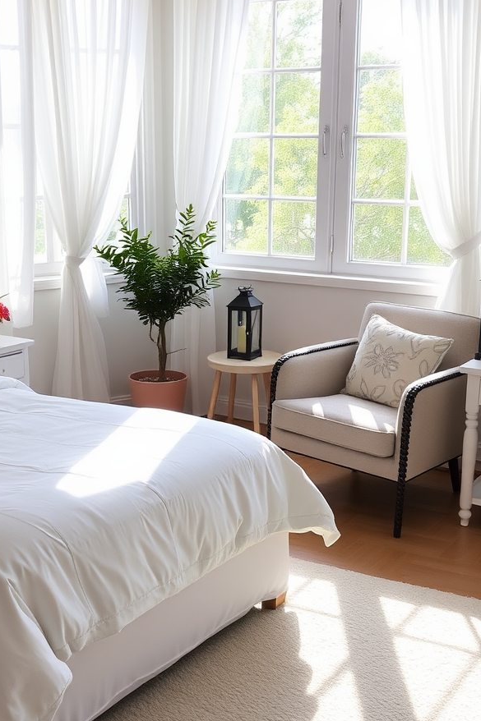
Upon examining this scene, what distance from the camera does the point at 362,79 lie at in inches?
195

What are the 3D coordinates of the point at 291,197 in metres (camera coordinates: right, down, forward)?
(0.27, -0.88, 5.28)

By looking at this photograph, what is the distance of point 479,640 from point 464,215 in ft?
7.12

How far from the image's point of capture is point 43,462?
2813mm

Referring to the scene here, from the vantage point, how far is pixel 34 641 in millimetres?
2172

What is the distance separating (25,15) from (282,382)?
225 centimetres

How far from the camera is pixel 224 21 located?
5.11 m

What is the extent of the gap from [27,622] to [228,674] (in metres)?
0.89

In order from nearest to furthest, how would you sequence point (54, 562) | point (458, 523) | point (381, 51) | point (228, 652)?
point (54, 562) → point (228, 652) → point (458, 523) → point (381, 51)

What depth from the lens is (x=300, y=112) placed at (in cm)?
518

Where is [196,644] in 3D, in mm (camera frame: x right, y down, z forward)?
(-134, 855, 2901)

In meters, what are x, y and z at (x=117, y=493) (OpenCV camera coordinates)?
(-0.33, 0.36, 2.60)

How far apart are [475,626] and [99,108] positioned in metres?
3.28

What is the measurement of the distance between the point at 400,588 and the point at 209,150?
2.75 meters

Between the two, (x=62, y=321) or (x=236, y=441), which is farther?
(x=62, y=321)

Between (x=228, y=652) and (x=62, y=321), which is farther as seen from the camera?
(x=62, y=321)

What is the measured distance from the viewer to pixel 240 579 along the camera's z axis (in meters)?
3.05

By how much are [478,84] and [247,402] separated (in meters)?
2.13

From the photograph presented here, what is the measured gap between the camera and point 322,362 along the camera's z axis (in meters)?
4.43

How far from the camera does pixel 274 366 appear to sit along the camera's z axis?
440 centimetres

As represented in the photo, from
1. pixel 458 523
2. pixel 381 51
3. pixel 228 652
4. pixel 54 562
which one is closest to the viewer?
pixel 54 562

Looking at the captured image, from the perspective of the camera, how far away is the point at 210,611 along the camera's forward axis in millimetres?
2932
